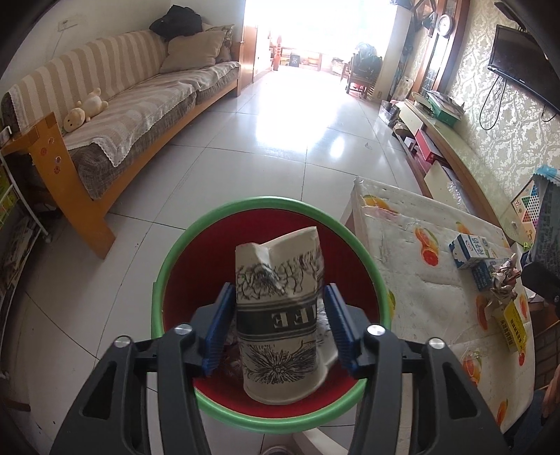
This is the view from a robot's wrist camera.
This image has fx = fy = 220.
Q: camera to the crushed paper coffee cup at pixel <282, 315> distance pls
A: 90 mm
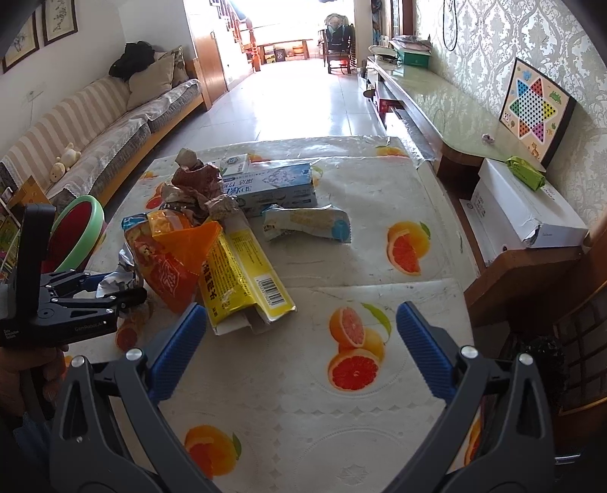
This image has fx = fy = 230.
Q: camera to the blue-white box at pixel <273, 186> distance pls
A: 259 mm
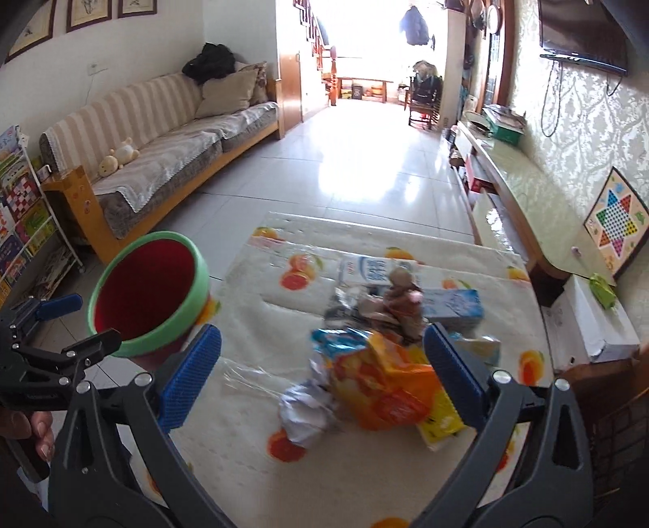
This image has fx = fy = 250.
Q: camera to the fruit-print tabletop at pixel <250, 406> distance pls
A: 232 mm
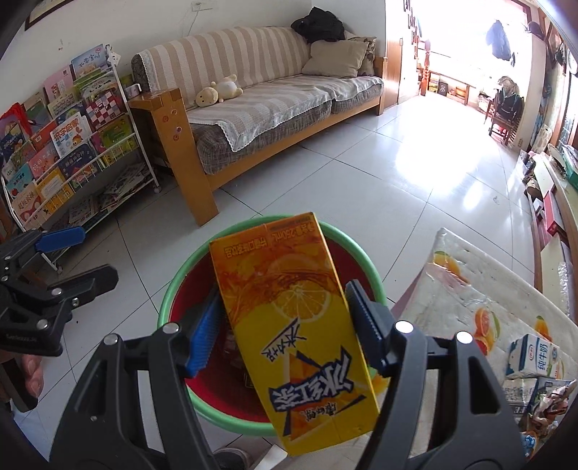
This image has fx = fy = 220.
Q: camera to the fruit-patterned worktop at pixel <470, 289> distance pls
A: 212 mm
